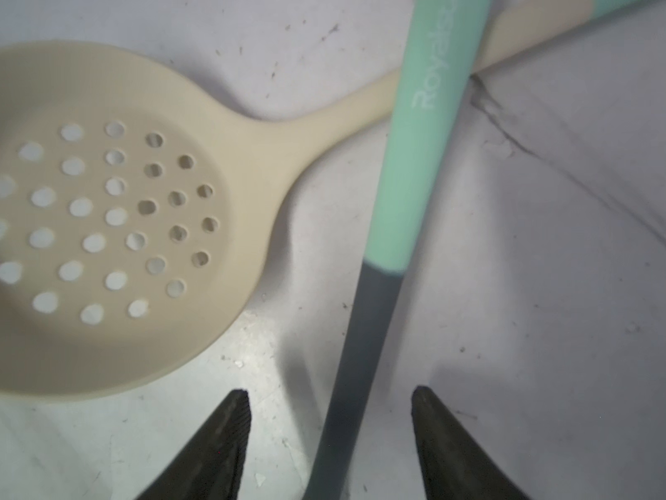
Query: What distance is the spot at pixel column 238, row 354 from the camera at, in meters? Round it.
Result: Around 0.12m.
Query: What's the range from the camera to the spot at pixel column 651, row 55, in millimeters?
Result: Around 98mm.
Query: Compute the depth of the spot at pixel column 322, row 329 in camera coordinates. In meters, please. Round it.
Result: Around 0.11m.
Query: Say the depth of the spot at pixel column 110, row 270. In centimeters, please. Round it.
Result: Around 10cm.
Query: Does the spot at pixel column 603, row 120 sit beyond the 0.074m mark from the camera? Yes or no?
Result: Yes.
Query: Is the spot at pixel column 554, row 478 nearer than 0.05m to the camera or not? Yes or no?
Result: No.
